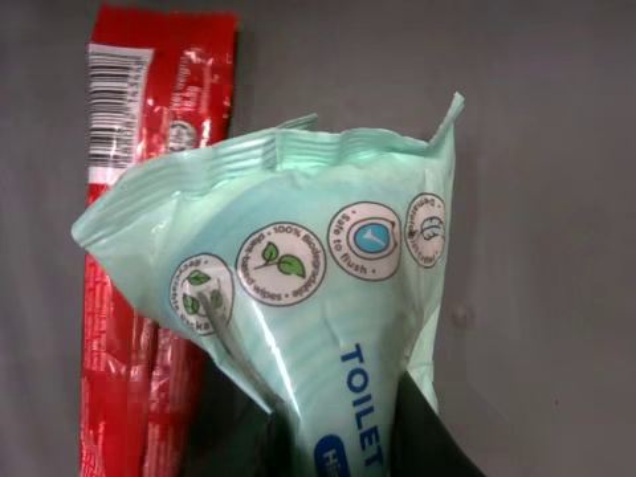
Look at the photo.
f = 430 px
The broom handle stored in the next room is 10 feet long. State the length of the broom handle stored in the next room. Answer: The broom handle is 10 feet long.
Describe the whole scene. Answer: A crumpled mint-green pack of toilet wipes is pinched at the bottom of the view by what look like dark gripper fingers. Behind it on the left, a long, shiny red wrapper with a barcode lies on a plain grey surface. The rest of the surface is mostly bare.
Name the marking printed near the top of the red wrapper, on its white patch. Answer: A black barcode
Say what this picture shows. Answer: A mint-green pack of toilet wipes is held in dark gripper fingers above a grey surface, with a shiny red wrapper lying beside it.
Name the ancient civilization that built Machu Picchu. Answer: The Inca
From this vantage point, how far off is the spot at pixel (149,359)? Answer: 11.0 cm
